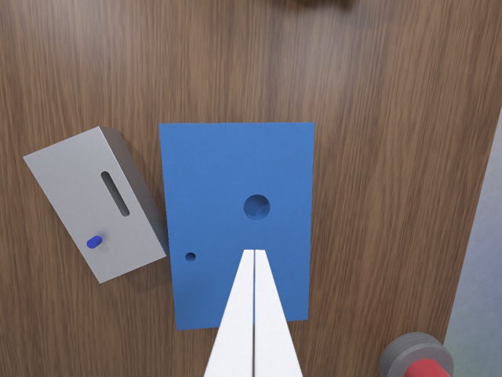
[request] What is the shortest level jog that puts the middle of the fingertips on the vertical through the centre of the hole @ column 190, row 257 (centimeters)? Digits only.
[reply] 6
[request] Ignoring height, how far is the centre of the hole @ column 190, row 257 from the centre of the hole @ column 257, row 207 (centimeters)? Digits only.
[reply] 8
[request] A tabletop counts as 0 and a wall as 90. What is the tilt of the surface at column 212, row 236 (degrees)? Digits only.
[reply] 0
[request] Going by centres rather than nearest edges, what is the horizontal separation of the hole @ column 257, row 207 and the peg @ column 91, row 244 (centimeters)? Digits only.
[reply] 15
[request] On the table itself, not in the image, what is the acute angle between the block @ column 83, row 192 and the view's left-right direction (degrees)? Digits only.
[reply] 68
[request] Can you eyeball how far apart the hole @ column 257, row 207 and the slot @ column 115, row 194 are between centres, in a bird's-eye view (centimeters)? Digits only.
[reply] 12
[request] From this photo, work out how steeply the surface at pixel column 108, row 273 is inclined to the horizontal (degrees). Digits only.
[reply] 0
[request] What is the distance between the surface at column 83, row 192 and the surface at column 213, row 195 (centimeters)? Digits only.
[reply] 11
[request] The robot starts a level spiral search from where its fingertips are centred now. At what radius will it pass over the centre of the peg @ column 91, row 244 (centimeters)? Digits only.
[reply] 14
